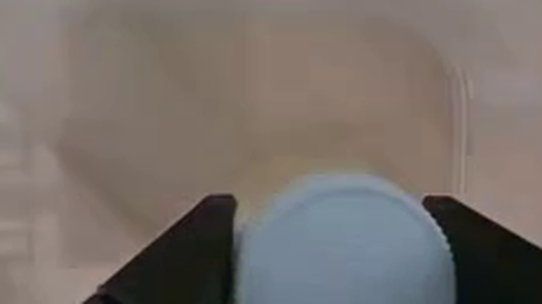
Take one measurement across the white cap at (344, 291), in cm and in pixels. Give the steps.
True span ≈ 2.4 cm
Endpoints: (236, 291), (453, 291)
Span in pixels = 453 − 236 = 217 px
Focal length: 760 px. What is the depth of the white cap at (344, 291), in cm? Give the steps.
Depth = focal length × true span / span in pixels = 760 × 2.4 / 217 = 8.4 cm
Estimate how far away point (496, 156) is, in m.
0.157
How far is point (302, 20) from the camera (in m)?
0.151
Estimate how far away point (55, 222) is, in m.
0.148
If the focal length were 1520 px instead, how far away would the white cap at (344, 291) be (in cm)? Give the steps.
Depth = focal length × true span / span in pixels = 1520 × 2.4 / 217 = 16.8 cm
